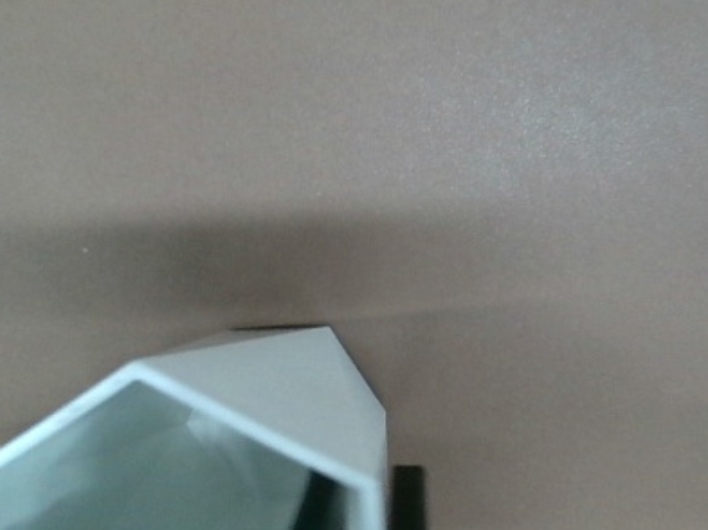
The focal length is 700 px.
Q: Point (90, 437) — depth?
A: 16.7 centimeters.
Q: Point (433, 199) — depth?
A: 20.8 centimeters.
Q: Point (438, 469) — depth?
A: 21.7 centimeters.
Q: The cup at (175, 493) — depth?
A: 18.9 centimeters.
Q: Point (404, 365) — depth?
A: 21.4 centimeters.
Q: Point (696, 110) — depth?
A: 19.9 centimeters.
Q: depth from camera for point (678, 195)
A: 20.2 centimeters.
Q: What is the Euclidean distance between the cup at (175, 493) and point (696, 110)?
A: 18.3 centimeters.
